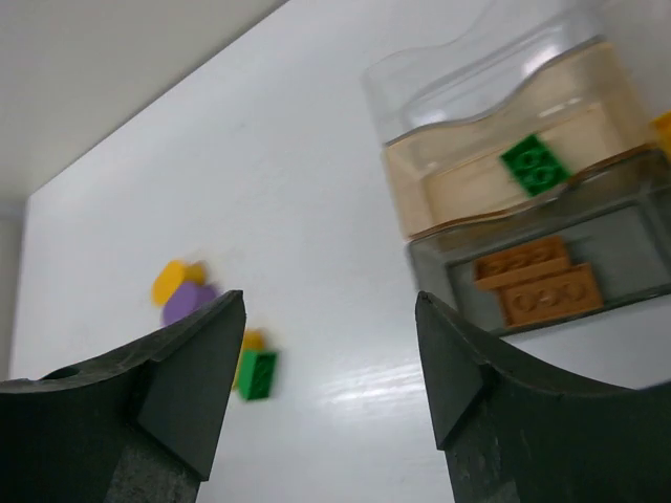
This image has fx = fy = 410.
If the gripper moved a little to the right in this view, would it get closer to the green brick at pixel (532, 162)?
=> yes
If the gripper must move toward the lego at pixel (541, 257), should it shift left or right in this view?
=> right
Turn the image a quarter turn anticlockwise: which of the lego at pixel (541, 257) or the green brick at pixel (532, 162) is then nearer the left-hand edge?
=> the green brick
Suppose the green brick at pixel (532, 162) moved straight down the image without any sideways drift. Would it end up in the right half of the frame?
=> yes
If the photo is trimmed a little at a time from the bottom, which of the green brick at pixel (532, 162) or the lego at pixel (541, 257) gets cut off first?
=> the lego
